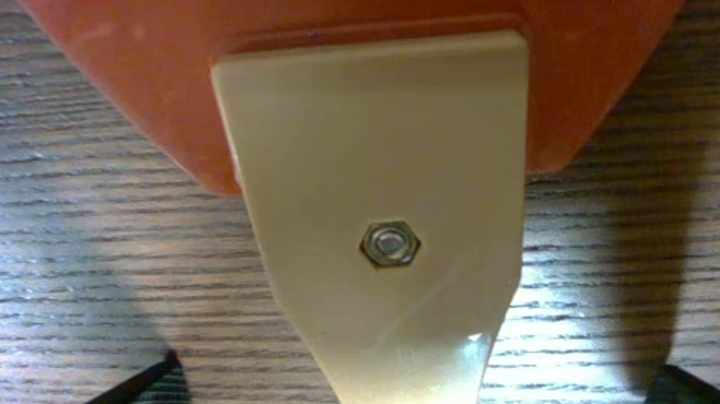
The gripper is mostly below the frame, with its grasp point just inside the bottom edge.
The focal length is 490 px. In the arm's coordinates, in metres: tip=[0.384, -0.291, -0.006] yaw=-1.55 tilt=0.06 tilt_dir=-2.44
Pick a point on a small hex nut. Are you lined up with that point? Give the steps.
Small hex nut: pixel (391, 242)
Going straight down, the gripper lands at: (410, 387)
Error right in the picture ~ -0.003 m
Error up in the picture ~ 0.042 m
Picture right, in the arm's axes = (cos(yaw), sin(yaw)) = (cos(-1.55), sin(-1.55)) = (0.021, -1.000)
Picture up, in the arm's axes = (-sin(yaw), cos(yaw)) = (1.000, 0.021)
Move = error right * picture right + error up * picture up = -0.003 * (0.021, -1.000) + 0.042 * (1.000, 0.021) = (0.042, 0.004) m
Target = tip + move = (0.384, -0.291) + (0.042, 0.004) = (0.426, -0.287) m
Distance to move = sqrt(0.042**2 + 0.004**2) = 0.042 m
Lined up (within 0.02 m)? 0.042 >= 0.02, so no
